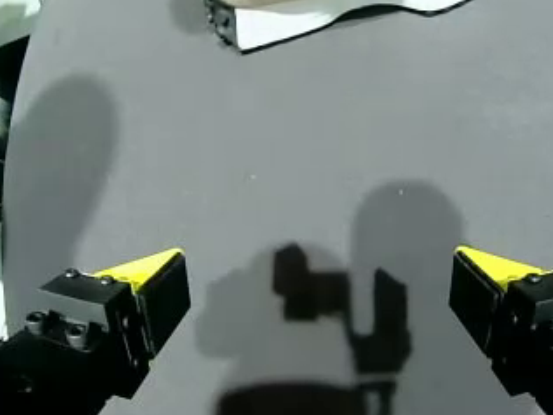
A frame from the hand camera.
1. Is it the spot at (90, 144) or the spot at (389, 160) that's closer to the camera?
[A] the spot at (90, 144)
[B] the spot at (389, 160)
B
2. How far does the spot at (497, 300) lie from the point of view of this shot?
[A] 0.054 m
[B] 0.121 m
[C] 0.182 m
[D] 0.081 m
D
3. Checking: how far is the spot at (226, 277) from my camera right now?
[A] 0.464 m
[B] 0.864 m
[C] 0.250 m
C
